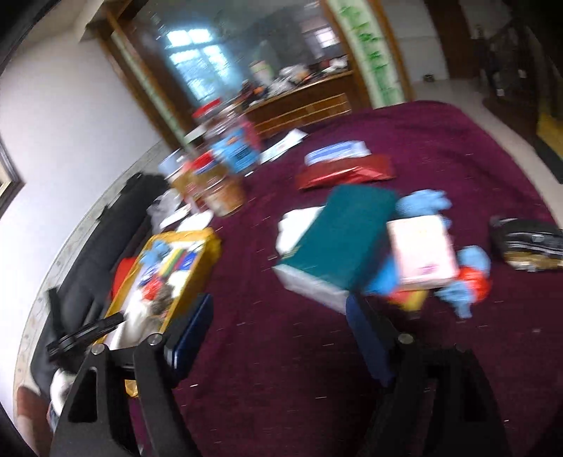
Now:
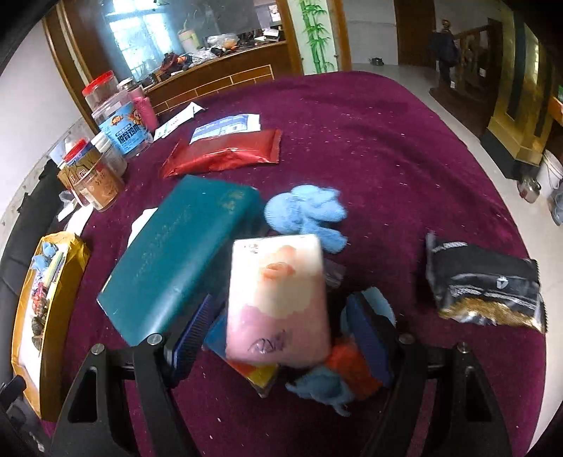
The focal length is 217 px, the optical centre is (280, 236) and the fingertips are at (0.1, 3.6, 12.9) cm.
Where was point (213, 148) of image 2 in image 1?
[340, 167]
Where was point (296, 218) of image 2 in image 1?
[420, 208]
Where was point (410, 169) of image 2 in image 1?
[480, 179]
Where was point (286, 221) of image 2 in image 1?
[414, 210]
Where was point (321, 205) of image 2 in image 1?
[434, 200]
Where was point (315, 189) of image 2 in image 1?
[428, 191]
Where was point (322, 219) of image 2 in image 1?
[436, 208]
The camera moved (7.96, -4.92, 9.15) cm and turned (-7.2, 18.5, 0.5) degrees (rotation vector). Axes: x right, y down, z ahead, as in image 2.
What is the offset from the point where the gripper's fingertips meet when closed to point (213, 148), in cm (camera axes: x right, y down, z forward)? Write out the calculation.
In image 1: (340, 167)
Lens distortion: too large to triangulate
Depth ≈ 26.6 cm
Right of the camera ≈ -9.1 cm
Down from the camera ≈ -12.0 cm
Offset = (right, down, depth) − fingertips = (-9.1, -12.0, 26.6) − (0.1, 3.6, 12.9) = (-9.2, -15.6, 13.7) cm
Is that point where the fingertips would close? no
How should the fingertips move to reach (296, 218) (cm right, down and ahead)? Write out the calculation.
In image 1: (420, 208)
Lens distortion: too large to triangulate
Depth ≈ 14.6 cm
Right of the camera = (x − centre x) × depth ÷ focal length = (296 − 280) × 14.6 ÷ 217 = 1.1 cm
Down from the camera = (y − centre y) × depth ÷ focal length = (218 − 236) × 14.6 ÷ 217 = -1.2 cm
Offset = (right, down, depth) − fingertips = (1.1, -1.2, 14.6) − (0.1, 3.6, 12.9) = (1.0, -4.8, 1.7) cm
Is that point where the fingertips would close? no
